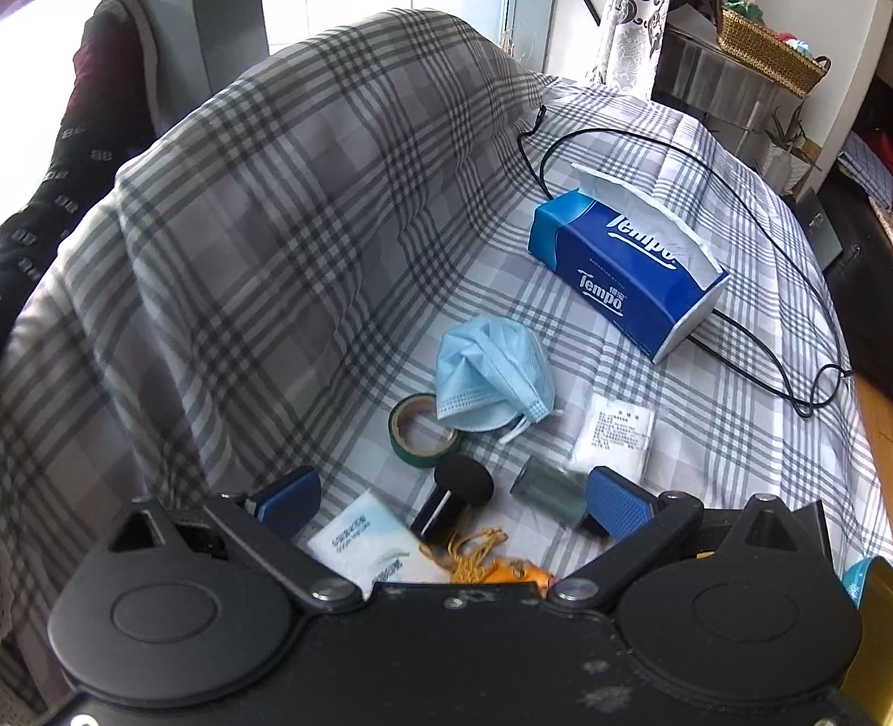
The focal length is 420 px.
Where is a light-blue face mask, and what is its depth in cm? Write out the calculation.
Position in the image: (494, 376)
Endpoints: (436, 371), (554, 387)
Span in the image = sqrt((554 - 436)^2 + (387 - 371)^2) = 119 px
Actual span: about 7.9 cm
Distance from the camera = focal length * actual span / span in the image = 420 * 7.9 / 119 = 27.9 cm
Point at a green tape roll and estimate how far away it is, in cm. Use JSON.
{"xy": [417, 404], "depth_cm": 28.4}
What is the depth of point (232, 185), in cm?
18.3
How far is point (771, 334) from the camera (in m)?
0.344
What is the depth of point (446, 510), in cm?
23.5
